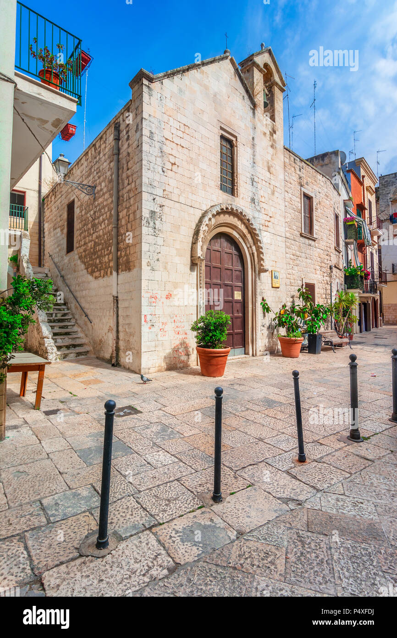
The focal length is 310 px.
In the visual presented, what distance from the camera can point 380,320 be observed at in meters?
28.0

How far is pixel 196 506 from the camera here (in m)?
2.30

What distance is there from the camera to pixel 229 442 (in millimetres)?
3438

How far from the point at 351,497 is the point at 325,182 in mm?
14990

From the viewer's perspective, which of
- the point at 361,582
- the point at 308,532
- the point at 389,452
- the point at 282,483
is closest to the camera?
the point at 361,582

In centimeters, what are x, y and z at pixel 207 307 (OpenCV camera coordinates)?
(25, -31, 844)

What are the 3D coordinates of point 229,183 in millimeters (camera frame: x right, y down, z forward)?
(927, -4045, 9164)

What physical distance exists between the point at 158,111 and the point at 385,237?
95.1 ft

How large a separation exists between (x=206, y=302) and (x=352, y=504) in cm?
642

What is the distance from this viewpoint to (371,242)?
22.8 metres

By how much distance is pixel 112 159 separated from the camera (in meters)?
8.05

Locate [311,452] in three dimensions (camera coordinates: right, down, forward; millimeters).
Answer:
(1193, 1405, 3215)

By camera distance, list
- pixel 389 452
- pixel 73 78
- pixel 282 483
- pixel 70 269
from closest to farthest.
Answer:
pixel 282 483
pixel 389 452
pixel 73 78
pixel 70 269

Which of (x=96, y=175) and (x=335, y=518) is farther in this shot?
(x=96, y=175)

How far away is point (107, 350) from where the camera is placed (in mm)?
8141

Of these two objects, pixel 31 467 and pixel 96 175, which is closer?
pixel 31 467

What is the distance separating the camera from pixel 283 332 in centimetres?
1079

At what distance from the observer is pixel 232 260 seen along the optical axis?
9.23 m

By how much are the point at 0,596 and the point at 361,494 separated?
2.48 metres

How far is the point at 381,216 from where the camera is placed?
29.3 metres

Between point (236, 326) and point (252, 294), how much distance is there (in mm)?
1148

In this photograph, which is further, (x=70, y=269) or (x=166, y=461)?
(x=70, y=269)

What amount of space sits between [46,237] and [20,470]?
13.6 meters
